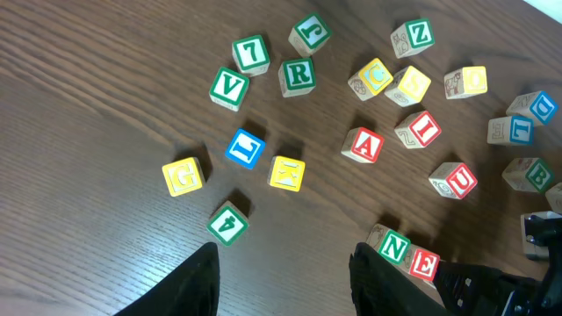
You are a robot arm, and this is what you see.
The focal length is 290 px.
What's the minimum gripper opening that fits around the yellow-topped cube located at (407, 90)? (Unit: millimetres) Approximately 36mm.
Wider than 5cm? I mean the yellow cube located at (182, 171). No.
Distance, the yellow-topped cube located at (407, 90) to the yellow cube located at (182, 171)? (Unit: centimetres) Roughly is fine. Approximately 24cm.
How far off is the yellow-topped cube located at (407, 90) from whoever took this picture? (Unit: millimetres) Approximately 301mm.
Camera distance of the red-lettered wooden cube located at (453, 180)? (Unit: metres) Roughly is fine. Approximately 0.31m.
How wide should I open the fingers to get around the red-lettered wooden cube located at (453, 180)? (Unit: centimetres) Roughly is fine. Approximately 4cm.
